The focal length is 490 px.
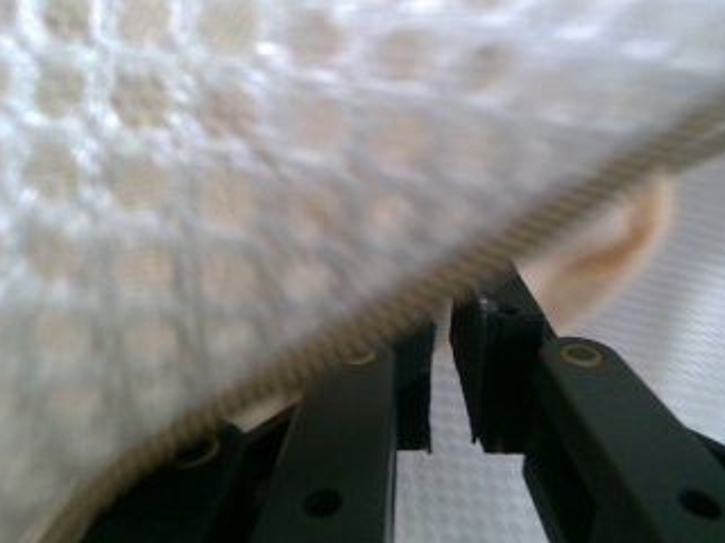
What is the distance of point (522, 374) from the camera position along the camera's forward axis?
0.263 ft

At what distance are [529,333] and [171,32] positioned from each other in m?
0.14

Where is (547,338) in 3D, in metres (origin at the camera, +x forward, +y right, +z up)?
(0.080, 0.031, -0.011)

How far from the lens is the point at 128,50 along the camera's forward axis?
14.9 centimetres

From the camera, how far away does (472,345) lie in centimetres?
8.6

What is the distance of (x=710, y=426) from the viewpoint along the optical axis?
0.15 metres

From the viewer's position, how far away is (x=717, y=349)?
15.9 cm

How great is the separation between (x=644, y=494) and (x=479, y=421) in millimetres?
34

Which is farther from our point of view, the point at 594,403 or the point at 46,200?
the point at 46,200

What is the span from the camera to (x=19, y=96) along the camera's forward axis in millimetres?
136

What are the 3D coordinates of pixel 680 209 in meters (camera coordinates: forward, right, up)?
(0.168, 0.113, 0.022)

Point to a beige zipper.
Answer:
(540, 222)

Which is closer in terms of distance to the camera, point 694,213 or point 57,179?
point 57,179

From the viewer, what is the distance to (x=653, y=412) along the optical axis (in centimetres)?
6.2

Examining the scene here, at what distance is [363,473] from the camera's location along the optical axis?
0.06 metres

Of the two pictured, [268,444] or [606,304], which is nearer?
[268,444]

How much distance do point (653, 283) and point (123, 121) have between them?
0.17m
